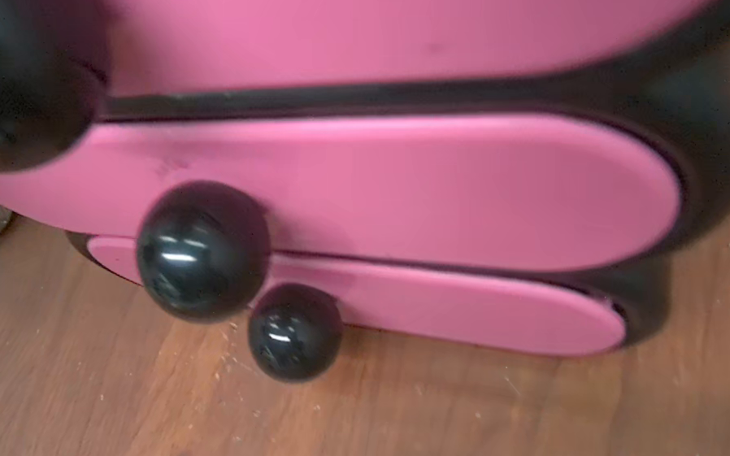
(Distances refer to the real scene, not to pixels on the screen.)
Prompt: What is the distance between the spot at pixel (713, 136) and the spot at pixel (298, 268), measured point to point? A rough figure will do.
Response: roughly 95 mm

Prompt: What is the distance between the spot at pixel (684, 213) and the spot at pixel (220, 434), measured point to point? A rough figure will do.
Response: roughly 166 mm

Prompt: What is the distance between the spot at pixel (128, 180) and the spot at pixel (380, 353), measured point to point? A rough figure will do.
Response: roughly 106 mm

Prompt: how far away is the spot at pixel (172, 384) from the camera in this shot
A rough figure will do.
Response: Depth: 213 mm.

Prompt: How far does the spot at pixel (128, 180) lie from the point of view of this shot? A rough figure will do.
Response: Looks like 126 mm.

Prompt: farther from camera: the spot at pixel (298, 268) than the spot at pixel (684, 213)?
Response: Yep

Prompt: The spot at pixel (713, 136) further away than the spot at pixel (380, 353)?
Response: Nope

